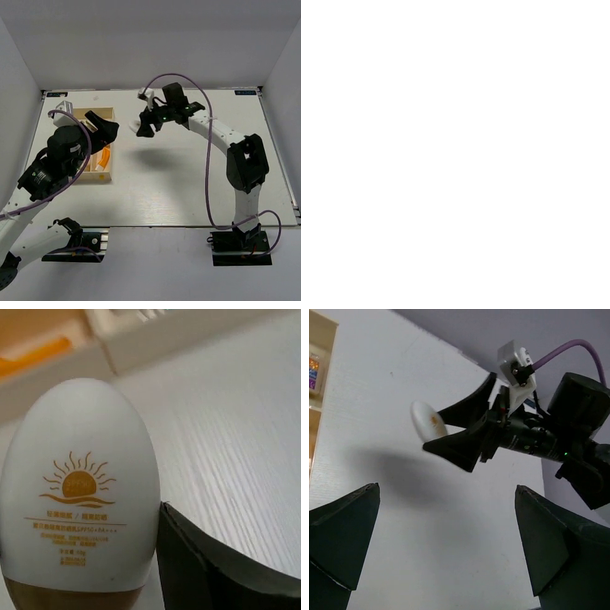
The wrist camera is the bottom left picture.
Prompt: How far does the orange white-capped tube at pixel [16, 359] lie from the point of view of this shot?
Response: About 30.3 centimetres.

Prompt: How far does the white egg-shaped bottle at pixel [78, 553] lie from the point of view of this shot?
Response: About 11.7 centimetres.

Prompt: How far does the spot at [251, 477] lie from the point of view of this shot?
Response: About 30.0 centimetres.

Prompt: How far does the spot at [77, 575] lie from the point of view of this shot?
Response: About 11.8 centimetres.

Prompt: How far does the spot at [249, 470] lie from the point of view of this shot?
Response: About 30.2 centimetres.

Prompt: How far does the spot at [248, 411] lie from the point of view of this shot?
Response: About 31.1 centimetres.

